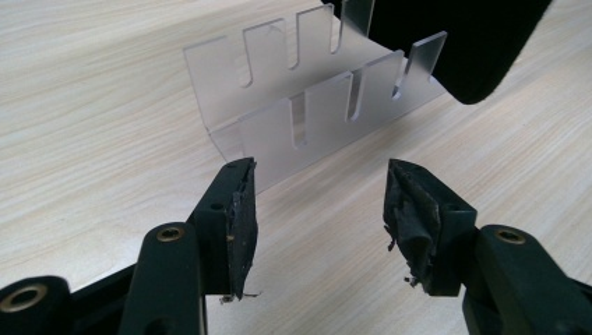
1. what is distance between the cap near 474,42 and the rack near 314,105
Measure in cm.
10.1 centimetres.
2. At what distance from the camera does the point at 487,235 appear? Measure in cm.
6.6 centimetres.
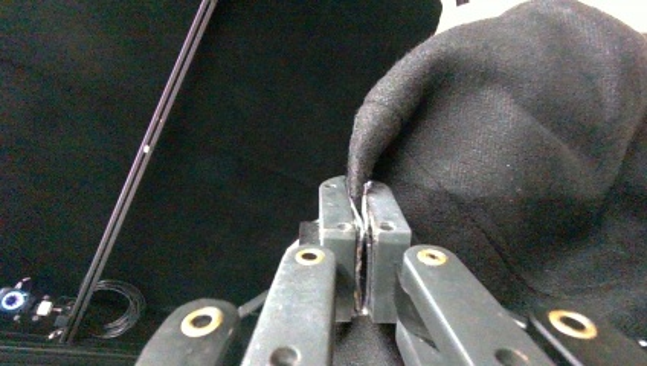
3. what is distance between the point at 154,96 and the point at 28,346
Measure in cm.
90.2 centimetres.
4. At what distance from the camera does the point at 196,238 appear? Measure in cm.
126.3 centimetres.
